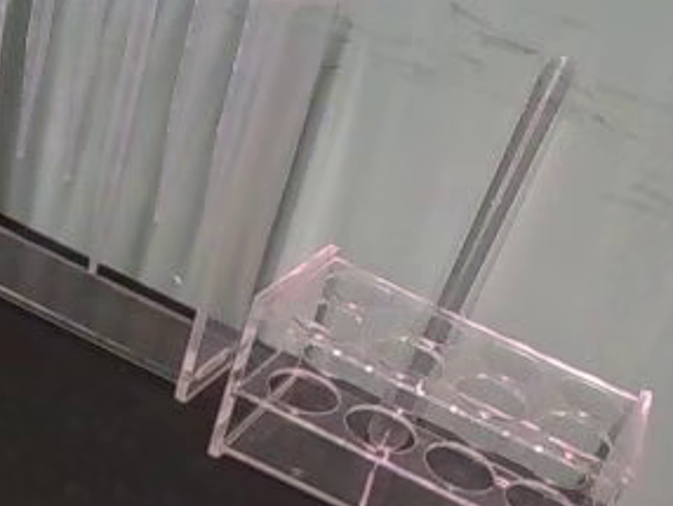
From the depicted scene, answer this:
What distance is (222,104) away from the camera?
0.44m

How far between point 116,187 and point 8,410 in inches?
5.64

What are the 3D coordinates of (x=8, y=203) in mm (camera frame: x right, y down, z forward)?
(-166, -24, 500)

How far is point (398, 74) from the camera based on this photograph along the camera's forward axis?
1.323ft

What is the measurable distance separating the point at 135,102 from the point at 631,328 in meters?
0.25

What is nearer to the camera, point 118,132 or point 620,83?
point 620,83

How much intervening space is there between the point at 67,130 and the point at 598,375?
0.28m

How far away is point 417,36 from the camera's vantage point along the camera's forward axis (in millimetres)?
395

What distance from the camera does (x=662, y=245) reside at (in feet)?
1.23

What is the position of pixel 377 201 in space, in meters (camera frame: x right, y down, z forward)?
(0.019, -0.023, 0.424)

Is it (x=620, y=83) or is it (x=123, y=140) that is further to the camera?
(x=123, y=140)

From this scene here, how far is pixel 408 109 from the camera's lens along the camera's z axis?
0.41 metres

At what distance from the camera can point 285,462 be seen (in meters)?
0.38

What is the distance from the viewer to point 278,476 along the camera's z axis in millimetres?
371

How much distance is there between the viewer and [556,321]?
1.326 ft

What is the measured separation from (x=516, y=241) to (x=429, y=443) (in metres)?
0.10

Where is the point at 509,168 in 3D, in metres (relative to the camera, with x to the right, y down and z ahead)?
(0.074, -0.036, 0.394)

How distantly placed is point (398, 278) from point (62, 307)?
152 millimetres

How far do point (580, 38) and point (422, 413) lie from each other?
17.8 centimetres

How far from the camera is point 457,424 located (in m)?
0.42
